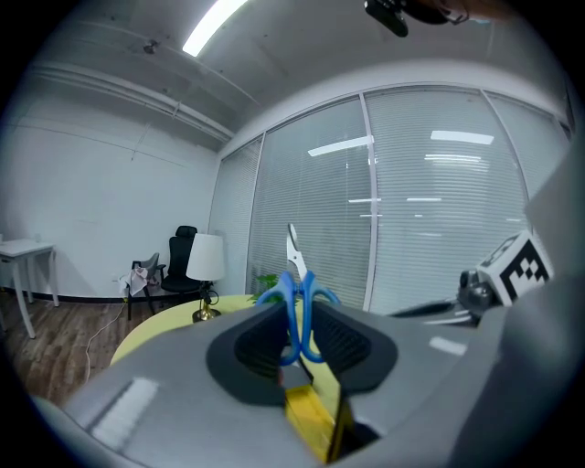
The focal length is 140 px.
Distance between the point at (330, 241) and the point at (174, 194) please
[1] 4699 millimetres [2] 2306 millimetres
2
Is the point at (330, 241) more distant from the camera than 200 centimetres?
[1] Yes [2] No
2
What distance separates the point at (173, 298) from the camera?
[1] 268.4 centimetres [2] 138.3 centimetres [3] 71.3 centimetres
2
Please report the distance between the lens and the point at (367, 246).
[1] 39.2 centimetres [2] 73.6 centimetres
2
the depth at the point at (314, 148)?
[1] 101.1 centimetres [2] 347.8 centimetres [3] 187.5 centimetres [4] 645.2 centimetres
1
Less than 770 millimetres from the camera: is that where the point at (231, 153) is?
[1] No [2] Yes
1
